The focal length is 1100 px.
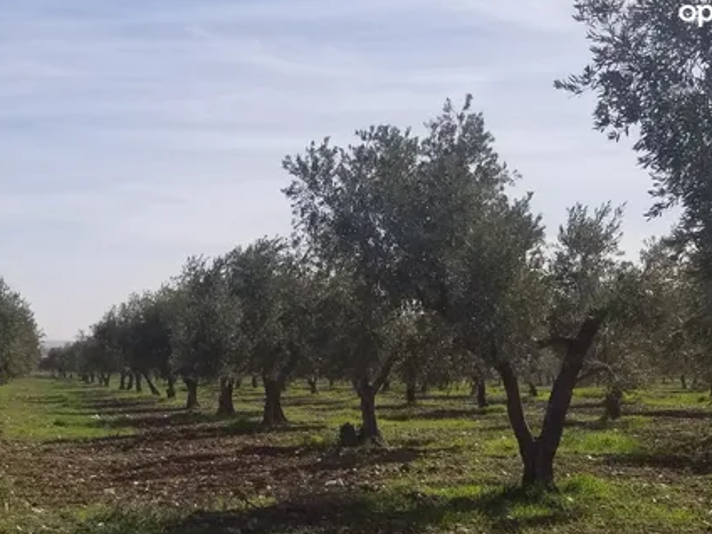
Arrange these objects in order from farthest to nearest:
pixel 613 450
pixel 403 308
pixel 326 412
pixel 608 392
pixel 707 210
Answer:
1. pixel 326 412
2. pixel 608 392
3. pixel 613 450
4. pixel 403 308
5. pixel 707 210

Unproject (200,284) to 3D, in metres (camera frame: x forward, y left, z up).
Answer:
(62.91, 8.87, -1.01)

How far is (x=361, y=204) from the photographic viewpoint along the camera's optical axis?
23693 mm

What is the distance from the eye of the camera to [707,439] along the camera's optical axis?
122ft

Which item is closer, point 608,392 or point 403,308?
point 403,308

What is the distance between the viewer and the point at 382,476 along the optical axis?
1085 inches

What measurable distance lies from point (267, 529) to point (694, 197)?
11.5 metres

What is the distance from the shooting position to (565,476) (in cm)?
2477

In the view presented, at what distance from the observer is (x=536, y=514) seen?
66.0 feet

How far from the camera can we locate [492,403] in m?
70.0

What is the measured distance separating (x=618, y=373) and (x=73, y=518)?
1757 cm

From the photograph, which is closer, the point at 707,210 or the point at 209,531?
the point at 707,210

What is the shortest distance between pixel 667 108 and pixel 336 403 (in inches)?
2600

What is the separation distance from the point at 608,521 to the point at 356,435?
19.2 meters

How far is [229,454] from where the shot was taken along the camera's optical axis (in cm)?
3678

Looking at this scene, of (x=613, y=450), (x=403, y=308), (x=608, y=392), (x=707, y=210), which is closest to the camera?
(x=707, y=210)

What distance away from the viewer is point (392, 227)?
75.4ft

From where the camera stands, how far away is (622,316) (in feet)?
76.7

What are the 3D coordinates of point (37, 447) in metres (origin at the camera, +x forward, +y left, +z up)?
(42.46, 12.34, -7.00)

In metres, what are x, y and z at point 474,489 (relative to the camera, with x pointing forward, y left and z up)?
(23.54, -2.54, -4.77)

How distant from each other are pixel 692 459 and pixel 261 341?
2367 cm

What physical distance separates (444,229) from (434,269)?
846 mm

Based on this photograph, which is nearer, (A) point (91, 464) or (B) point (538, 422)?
(A) point (91, 464)
